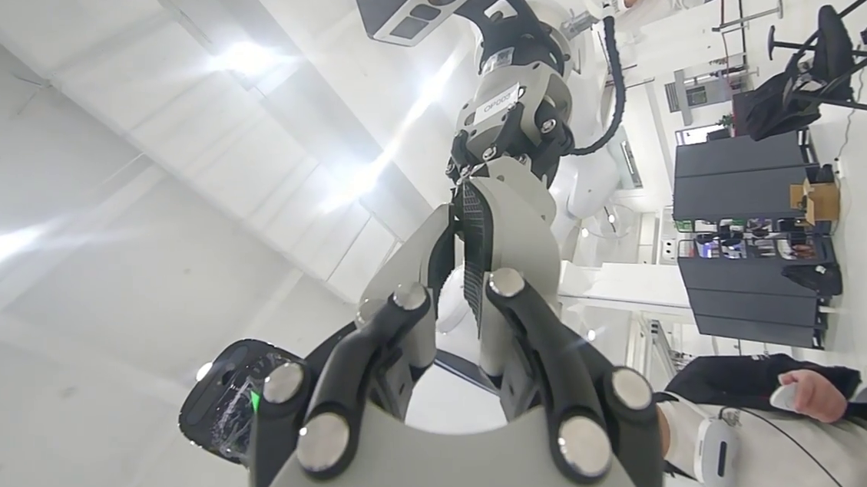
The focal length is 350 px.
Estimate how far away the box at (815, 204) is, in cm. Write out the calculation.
Real size ≈ 40.2 cm
Endpoints: (815, 184), (815, 223)
Apparent size = 223 − 184 = 39 px
Distance = focal length × real size ÷ apparent size = 350 × 40.2 ÷ 39 = 360.8 cm
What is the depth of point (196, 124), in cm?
382.4
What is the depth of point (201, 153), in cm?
385.0
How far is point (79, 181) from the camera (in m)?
3.384
